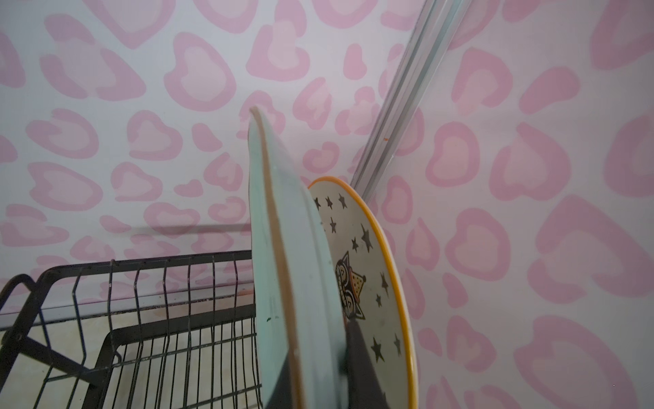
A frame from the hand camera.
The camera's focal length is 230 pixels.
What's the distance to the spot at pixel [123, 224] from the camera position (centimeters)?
about 34.2 cm

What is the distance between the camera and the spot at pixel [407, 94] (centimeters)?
about 29.4 cm

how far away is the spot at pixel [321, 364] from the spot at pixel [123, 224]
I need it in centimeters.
about 40.4 cm

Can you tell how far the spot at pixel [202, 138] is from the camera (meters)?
about 0.292 m

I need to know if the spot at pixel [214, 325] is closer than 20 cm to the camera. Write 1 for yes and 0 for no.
0

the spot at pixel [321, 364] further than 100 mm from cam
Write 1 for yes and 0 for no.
0

